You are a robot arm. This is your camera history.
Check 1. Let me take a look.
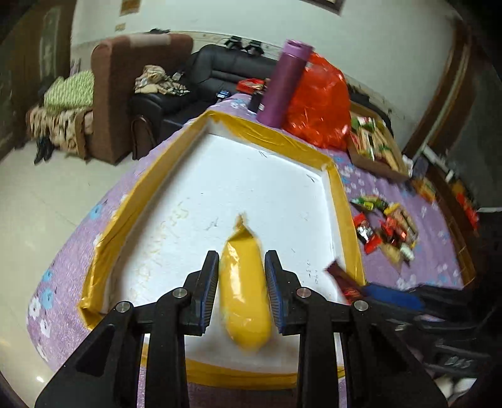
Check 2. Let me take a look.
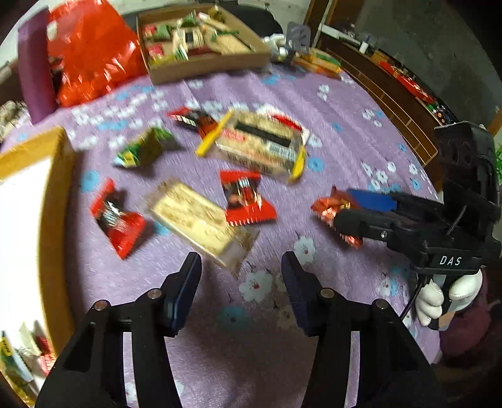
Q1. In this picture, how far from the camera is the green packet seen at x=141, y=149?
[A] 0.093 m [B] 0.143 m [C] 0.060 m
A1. [B] 0.143 m

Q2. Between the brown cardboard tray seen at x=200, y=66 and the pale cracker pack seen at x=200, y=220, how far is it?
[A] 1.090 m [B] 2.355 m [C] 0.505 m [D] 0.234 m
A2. [D] 0.234 m

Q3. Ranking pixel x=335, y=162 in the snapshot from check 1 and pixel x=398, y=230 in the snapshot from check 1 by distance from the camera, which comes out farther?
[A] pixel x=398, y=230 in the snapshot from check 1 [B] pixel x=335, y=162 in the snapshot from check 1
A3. [B] pixel x=335, y=162 in the snapshot from check 1

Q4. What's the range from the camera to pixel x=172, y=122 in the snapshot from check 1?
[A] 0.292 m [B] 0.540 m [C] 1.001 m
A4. [C] 1.001 m

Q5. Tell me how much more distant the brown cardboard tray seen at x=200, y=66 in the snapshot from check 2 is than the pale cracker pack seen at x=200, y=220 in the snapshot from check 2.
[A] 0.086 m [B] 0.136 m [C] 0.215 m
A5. [A] 0.086 m

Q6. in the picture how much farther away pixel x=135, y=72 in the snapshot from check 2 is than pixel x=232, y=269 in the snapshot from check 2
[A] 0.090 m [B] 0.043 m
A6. [A] 0.090 m

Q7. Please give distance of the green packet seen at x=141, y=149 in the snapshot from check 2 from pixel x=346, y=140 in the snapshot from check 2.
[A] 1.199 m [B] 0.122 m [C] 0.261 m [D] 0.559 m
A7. [C] 0.261 m

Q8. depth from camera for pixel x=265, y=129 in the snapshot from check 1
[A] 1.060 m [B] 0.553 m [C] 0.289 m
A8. [C] 0.289 m

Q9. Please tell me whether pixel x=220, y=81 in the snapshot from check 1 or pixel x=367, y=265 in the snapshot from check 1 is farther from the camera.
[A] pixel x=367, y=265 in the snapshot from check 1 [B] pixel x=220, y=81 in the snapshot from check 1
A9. [B] pixel x=220, y=81 in the snapshot from check 1

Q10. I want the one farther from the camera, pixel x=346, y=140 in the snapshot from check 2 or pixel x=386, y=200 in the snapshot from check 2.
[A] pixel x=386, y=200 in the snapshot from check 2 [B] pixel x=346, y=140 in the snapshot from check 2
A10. [B] pixel x=346, y=140 in the snapshot from check 2

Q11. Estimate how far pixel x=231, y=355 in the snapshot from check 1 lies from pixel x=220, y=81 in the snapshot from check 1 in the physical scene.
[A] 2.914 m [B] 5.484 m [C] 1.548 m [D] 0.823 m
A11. [C] 1.548 m

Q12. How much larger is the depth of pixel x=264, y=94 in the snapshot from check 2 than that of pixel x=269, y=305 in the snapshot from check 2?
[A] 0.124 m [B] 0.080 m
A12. [A] 0.124 m

